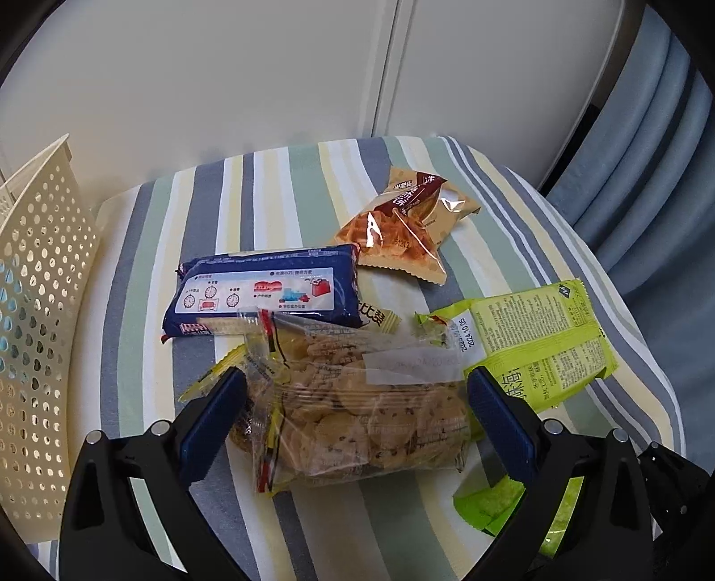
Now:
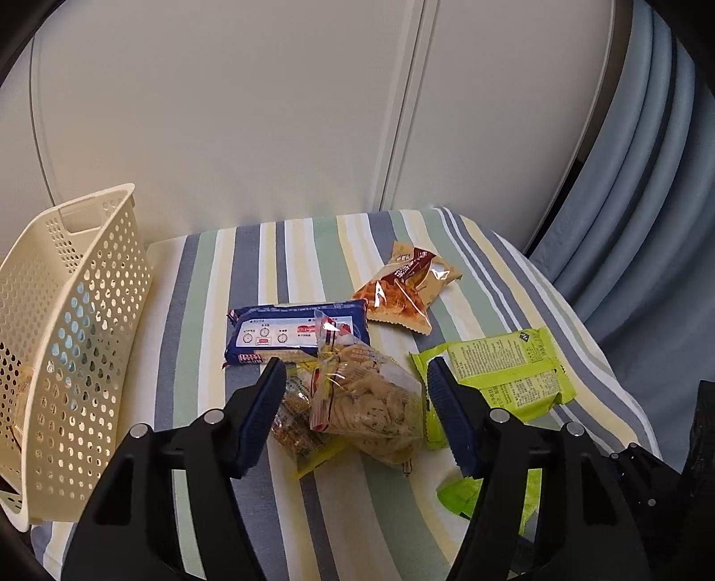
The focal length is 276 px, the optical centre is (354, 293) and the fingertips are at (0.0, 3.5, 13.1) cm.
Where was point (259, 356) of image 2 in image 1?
[205, 326]
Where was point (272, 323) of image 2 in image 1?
[222, 279]
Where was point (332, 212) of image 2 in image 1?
[313, 140]
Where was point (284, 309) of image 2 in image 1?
[241, 259]
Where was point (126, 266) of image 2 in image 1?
[61, 229]
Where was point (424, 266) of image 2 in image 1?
[431, 194]
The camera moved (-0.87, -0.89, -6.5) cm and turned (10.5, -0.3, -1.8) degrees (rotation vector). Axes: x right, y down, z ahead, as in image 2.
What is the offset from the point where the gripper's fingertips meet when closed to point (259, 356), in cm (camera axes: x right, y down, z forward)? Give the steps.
Same point in image 1: (205, 326)
Lens distortion: too large to triangulate
Estimated depth ≈ 19.3 cm
Right of the camera ≈ -7.0 cm
Down from the camera ≈ 4.7 cm
Offset = (right, down, depth) - fingertips = (-7.0, 4.7, 19.3) - (0.0, 3.5, 13.1) = (-7.0, 1.2, 6.2) cm
Would the fingertips close on that exact spot? no
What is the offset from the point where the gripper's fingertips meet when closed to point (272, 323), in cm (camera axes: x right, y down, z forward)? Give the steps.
Same point in image 1: (222, 279)
Lens distortion: too large to triangulate
Estimated depth ≈ 20.2 cm
Right of the camera ≈ -6.2 cm
Down from the camera ≈ 2.3 cm
Offset = (right, down, depth) - fingertips = (-6.2, 2.3, 20.2) - (0.0, 3.5, 13.1) = (-6.2, -1.2, 7.1) cm
Would the fingertips close on that exact spot? no
